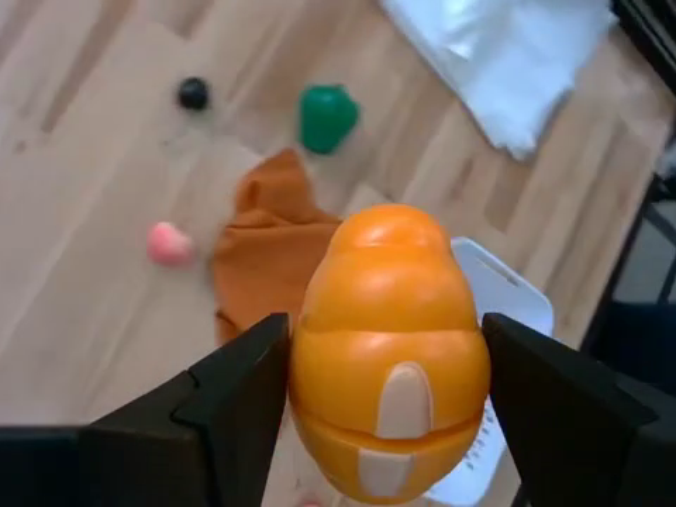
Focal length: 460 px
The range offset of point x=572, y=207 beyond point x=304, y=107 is 17 cm.
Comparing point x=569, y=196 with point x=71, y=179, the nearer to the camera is point x=71, y=179.
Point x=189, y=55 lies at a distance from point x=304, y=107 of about 9 cm.
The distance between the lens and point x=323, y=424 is 9 cm.
